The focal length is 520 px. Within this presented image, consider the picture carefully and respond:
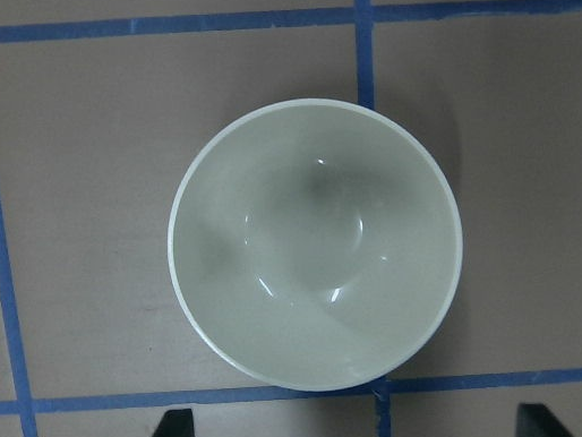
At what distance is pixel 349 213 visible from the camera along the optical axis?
33.5cm

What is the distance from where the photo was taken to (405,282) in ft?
1.010

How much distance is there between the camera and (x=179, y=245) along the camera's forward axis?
279 millimetres

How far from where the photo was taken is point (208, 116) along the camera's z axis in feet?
1.075

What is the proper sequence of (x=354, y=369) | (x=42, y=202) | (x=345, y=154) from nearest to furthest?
(x=354, y=369) → (x=345, y=154) → (x=42, y=202)

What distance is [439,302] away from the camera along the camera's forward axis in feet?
0.905

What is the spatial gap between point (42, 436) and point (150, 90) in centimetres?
24.4

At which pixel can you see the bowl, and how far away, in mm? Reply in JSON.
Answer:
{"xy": [315, 245], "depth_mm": 339}

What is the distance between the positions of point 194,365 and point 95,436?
3.37 inches

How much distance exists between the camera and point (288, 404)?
353 millimetres

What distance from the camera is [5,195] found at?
13.31 inches

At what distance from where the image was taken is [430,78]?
321 millimetres

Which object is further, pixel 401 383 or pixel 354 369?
pixel 401 383

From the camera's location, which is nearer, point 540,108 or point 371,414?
point 540,108

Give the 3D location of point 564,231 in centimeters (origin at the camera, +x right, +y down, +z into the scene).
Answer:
(17.6, 0.8, 33.1)

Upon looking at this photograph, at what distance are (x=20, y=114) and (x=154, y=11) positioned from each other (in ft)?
0.343

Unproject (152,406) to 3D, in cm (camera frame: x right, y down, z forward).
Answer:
(-9.3, 12.7, 35.5)

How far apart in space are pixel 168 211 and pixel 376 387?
181mm
